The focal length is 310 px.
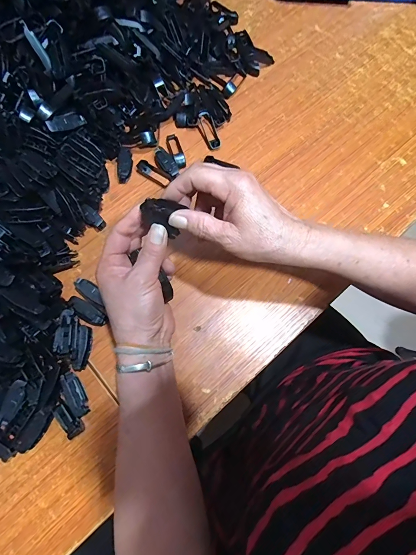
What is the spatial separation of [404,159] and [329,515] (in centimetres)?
44.2

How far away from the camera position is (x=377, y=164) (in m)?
0.439

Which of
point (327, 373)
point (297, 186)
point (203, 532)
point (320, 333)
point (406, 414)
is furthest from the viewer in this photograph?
point (320, 333)

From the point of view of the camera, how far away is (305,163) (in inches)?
17.33

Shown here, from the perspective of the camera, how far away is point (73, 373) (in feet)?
1.165

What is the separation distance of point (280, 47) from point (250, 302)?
415 millimetres

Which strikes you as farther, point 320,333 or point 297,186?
point 320,333

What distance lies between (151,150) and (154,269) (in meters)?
0.230

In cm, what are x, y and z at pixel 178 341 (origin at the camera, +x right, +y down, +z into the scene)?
(-3.5, 7.7, 37.5)

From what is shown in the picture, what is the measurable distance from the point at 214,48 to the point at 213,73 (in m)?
0.034

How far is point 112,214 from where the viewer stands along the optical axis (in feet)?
1.379

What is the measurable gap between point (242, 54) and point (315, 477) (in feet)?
1.766

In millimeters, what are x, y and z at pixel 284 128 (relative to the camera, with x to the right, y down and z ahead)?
(112, -218, 458)

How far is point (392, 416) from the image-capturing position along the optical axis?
0.754 feet

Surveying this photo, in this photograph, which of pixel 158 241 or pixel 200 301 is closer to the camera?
pixel 158 241

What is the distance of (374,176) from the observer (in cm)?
43.4

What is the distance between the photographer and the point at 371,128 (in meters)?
0.454

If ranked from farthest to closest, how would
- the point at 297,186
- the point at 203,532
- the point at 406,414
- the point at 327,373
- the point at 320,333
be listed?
the point at 320,333 → the point at 297,186 → the point at 327,373 → the point at 203,532 → the point at 406,414

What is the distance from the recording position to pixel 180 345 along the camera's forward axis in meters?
0.374

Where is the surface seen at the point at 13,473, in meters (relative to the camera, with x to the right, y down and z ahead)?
(-0.208, 0.209, 0.335)

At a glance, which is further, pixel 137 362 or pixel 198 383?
pixel 198 383

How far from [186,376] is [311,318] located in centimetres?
16.6

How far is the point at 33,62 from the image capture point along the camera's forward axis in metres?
0.371
